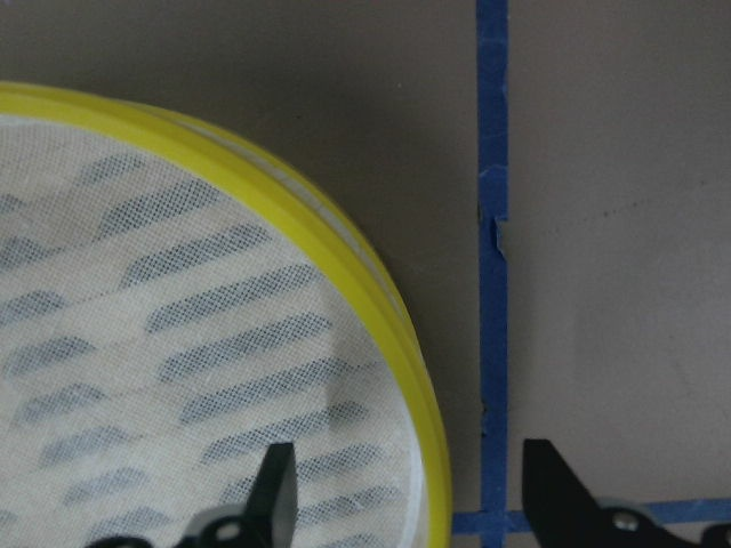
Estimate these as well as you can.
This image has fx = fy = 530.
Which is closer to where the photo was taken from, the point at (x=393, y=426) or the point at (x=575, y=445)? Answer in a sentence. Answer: Of the point at (x=393, y=426) and the point at (x=575, y=445), nearest the camera position is the point at (x=393, y=426).
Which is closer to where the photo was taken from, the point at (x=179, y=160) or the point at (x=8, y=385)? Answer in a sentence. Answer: Of the point at (x=179, y=160) and the point at (x=8, y=385), nearest the camera position is the point at (x=179, y=160).
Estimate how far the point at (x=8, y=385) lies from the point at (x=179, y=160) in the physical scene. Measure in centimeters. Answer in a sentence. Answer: A straight line from the point at (x=179, y=160) to the point at (x=8, y=385) would be 10.5 centimeters long.
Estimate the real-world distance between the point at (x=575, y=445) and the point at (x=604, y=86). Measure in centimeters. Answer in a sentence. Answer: The 3D distance between the point at (x=575, y=445) and the point at (x=604, y=86) comes to 12.9 centimeters.
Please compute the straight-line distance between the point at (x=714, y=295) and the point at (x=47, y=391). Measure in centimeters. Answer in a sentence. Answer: A straight line from the point at (x=714, y=295) to the point at (x=47, y=391) would be 22.7 centimeters long.
